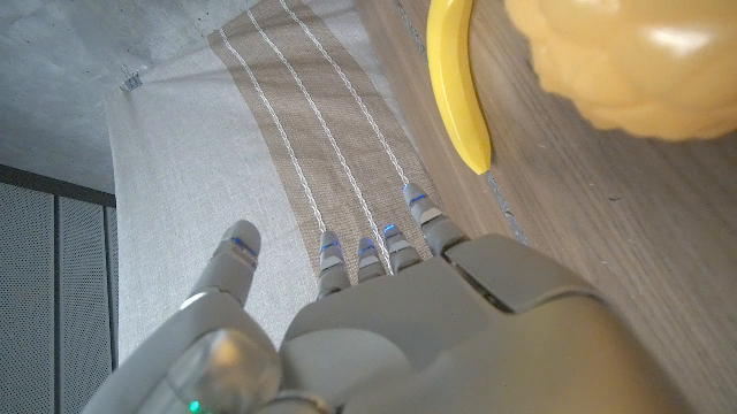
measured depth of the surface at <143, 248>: 65.5 cm
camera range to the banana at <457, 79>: 23.3 cm
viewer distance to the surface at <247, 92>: 74.0 cm
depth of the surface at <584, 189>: 16.2 cm
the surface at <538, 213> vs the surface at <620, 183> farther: the surface at <538, 213>
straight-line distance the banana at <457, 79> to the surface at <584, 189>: 13.2 cm
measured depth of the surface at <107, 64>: 87.8 cm
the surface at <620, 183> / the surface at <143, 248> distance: 87.2 cm
